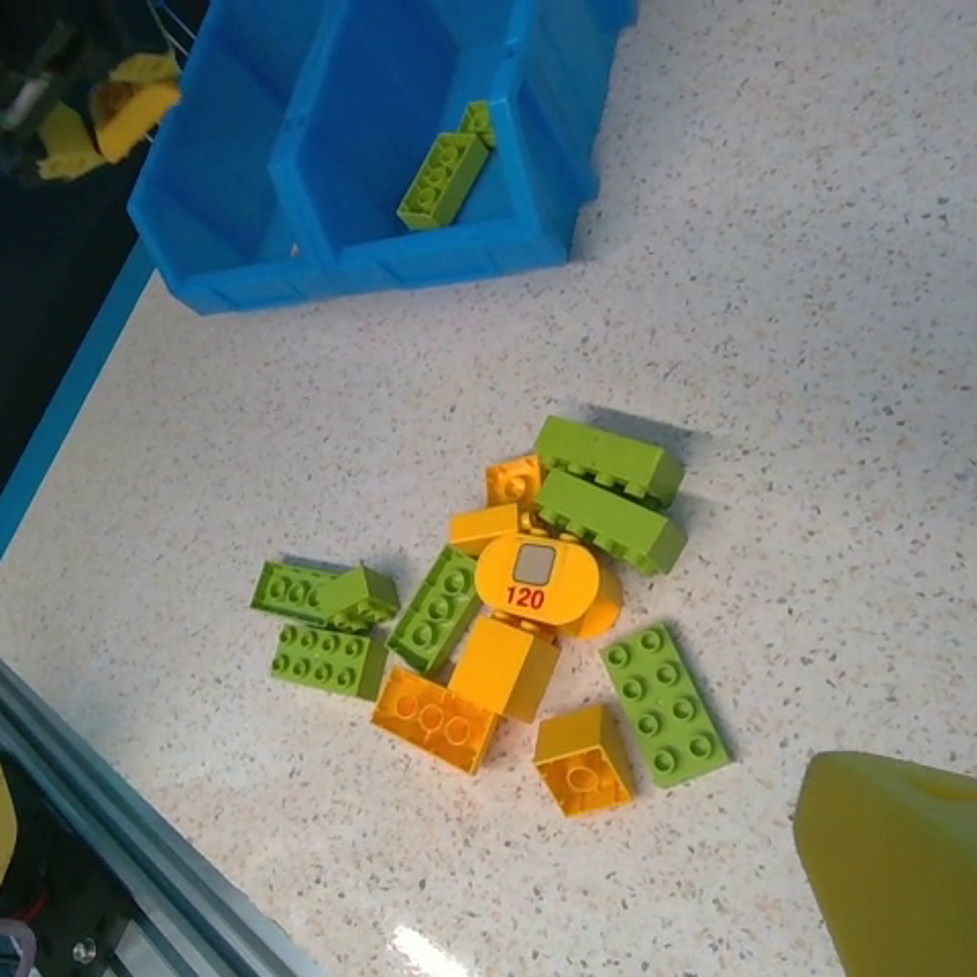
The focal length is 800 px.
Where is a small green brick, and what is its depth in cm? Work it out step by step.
Location: (615, 524)
Edges: (543, 486), (677, 556)
Size in the image = sqrt((677 - 543)^2 + (556 - 486)^2) = 151 px
Physical size ≈ 6.8 cm
Distance = focal length * physical size / size in the image = 800 * 6.8 / 151 = 36.0 cm
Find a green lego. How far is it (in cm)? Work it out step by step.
Location: (682, 748)
Edges: (631, 636), (696, 776)
Size in the image = sqrt((696 - 631)^2 + (776 - 636)^2) = 154 px
Physical size ≈ 6.3 cm
Distance = focal length * physical size / size in the image = 800 * 6.3 / 154 = 32.7 cm
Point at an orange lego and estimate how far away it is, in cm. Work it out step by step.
Location: (424, 713)
Edges: (419, 748), (449, 690)
Size in the image = sqrt((449 - 419)^2 + (748 - 690)^2) = 65 px
Physical size ≈ 3.1 cm
Distance = focal length * physical size / size in the image = 800 * 3.1 / 65 = 38.2 cm
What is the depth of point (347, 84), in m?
0.49
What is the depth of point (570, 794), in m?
0.34
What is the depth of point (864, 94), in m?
0.40
